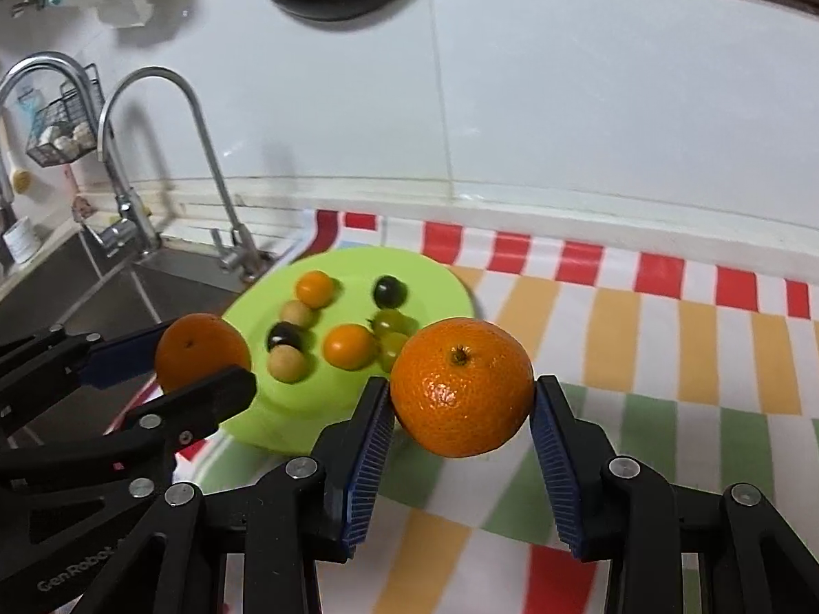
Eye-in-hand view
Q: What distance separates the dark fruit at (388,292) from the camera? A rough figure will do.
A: 334 millimetres
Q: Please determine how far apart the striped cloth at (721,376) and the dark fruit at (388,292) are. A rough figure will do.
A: 263 millimetres
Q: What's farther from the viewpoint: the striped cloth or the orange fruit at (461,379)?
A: The striped cloth
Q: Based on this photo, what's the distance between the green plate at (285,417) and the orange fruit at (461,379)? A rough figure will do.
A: 208 millimetres
